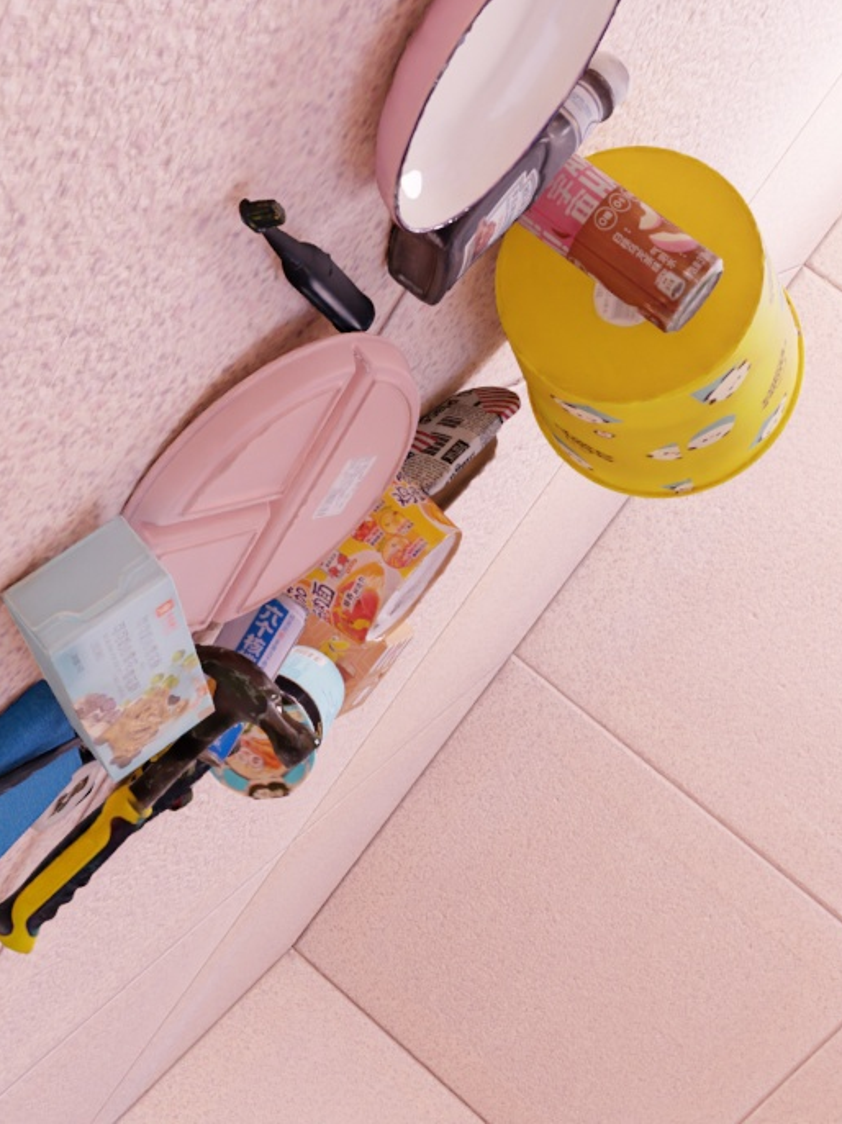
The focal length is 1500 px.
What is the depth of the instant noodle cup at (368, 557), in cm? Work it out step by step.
Edges: (432, 500), (314, 621)
Physical span ~ 12.0 cm
Span in pixels = sqrt((432 - 314)**2 + (621 - 500)**2) = 169 px
Depth = focal length * physical span / span in pixels = 1500 * 12.0 / 169 = 106.5 cm
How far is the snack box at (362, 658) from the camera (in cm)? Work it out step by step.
Edges: (299, 638), (412, 638)
Physical span ~ 10.5 cm
Span in pixels = 412 - 299 = 113 px
Depth = focal length * physical span / span in pixels = 1500 * 10.5 / 113 = 139.4 cm
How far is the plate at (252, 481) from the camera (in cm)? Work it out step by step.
Edges: (162, 566), (407, 364)
Physical span ~ 18.9 cm
Span in pixels = sqrt((407 - 162)**2 + (566 - 364)**2) = 318 px
Depth = focal length * physical span / span in pixels = 1500 * 18.9 / 318 = 89.2 cm
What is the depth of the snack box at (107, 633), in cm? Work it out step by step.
Edges: (56, 556), (177, 737)
Physical span ~ 11.9 cm
Span in pixels = sqrt((177 - 56)**2 + (737 - 556)**2) = 218 px
Depth = focal length * physical span / span in pixels = 1500 * 11.9 / 218 = 81.9 cm
